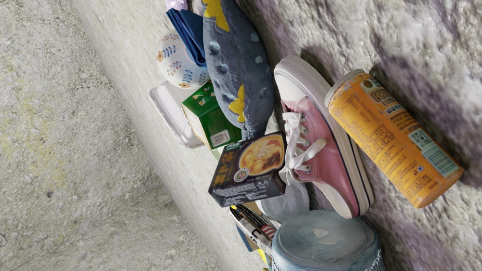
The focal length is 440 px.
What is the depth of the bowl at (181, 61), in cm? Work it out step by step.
Endpoints: (160, 40), (198, 88)
True size ≈ 11.3 cm
Apparent size = √((198 − 160)² + (88 − 40)²) = 61 px
Depth = focal length × true size ÷ apparent size = 440 × 11.3 ÷ 61 = 81.5 cm
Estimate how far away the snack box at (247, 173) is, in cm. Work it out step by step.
Endpoints: (209, 186), (285, 186)
True size ≈ 12.0 cm
Apparent size = 285 − 209 = 76 px
Depth = focal length × true size ÷ apparent size = 440 × 12.0 ÷ 76 = 69.5 cm
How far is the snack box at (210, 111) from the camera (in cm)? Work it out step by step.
Endpoints: (195, 91), (228, 144)
True size ≈ 12.0 cm
Apparent size = √((228 − 195)² + (144 − 91)²) = 62 px
Depth = focal length × true size ÷ apparent size = 440 × 12.0 ÷ 62 = 85.2 cm
